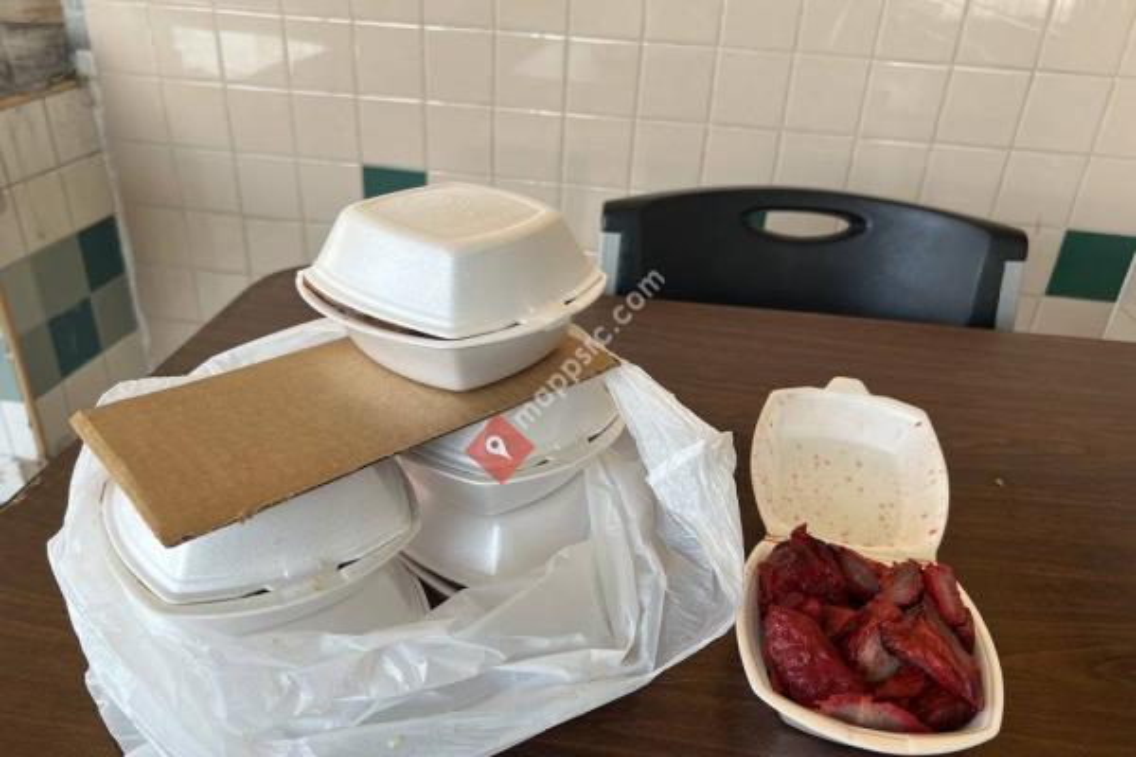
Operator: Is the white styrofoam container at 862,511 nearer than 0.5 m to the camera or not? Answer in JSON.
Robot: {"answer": false}
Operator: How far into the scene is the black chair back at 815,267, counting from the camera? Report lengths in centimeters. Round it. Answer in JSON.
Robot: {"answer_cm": 107}
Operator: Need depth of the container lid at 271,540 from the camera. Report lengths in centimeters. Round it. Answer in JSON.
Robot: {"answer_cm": 53}
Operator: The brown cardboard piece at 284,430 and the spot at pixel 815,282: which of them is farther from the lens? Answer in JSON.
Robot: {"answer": "spot at pixel 815,282"}
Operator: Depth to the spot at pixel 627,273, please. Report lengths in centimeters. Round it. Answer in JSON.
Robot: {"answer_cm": 104}
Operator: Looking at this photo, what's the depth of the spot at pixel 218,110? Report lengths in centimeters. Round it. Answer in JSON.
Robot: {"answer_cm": 133}
